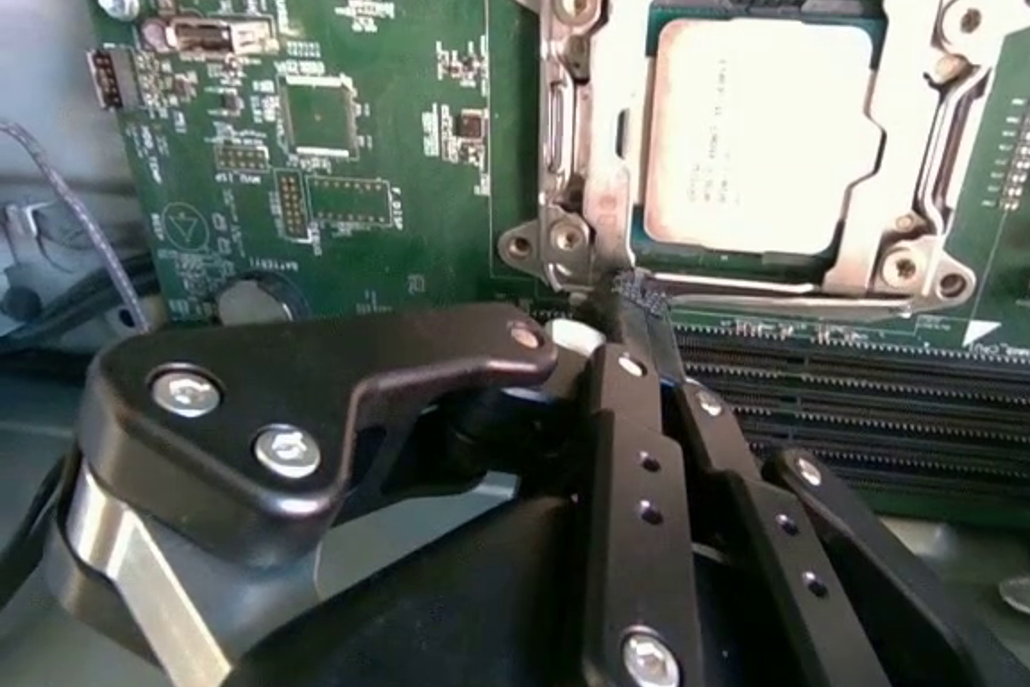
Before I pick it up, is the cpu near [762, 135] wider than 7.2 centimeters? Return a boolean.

False

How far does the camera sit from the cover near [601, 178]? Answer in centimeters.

14.4 centimeters.

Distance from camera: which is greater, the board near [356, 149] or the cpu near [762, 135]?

The board.

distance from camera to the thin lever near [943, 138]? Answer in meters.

0.131 meters.

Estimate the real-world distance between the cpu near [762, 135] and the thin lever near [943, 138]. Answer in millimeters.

33 millimeters.

